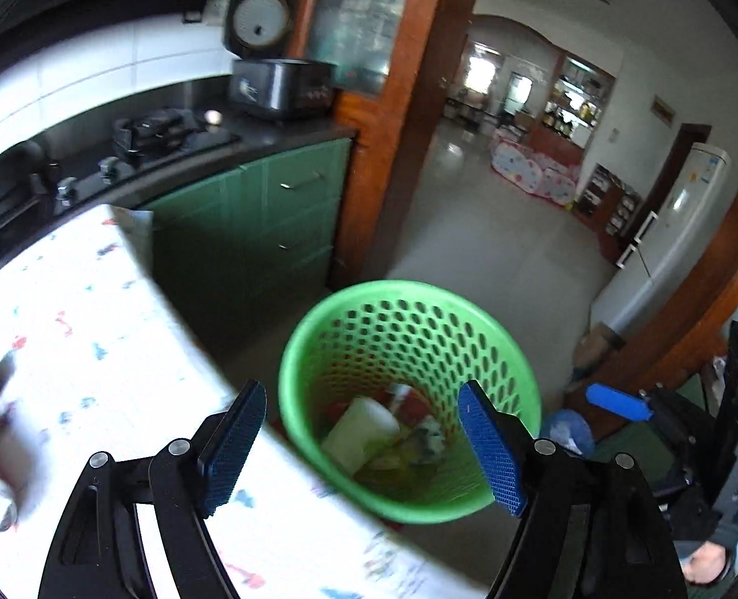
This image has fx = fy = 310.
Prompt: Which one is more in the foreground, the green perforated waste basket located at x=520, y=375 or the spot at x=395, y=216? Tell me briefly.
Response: the green perforated waste basket located at x=520, y=375

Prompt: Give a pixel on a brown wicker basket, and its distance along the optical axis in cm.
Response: There isn't a brown wicker basket in this view.

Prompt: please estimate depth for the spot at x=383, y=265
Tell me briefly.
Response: Close to 139.3 cm.

